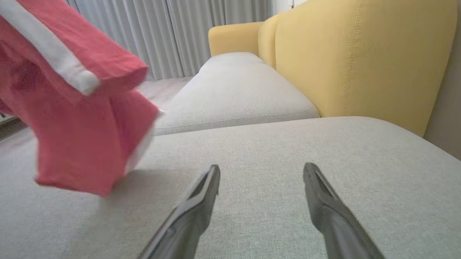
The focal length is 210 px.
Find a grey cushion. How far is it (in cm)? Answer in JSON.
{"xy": [444, 221], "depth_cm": 20.4}
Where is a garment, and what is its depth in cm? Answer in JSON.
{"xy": [66, 75], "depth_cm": 15.5}
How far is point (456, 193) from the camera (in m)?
0.24
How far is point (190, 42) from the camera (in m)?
3.32
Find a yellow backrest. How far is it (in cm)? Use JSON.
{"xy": [364, 39], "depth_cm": 49.7}
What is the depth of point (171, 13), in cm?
310.1
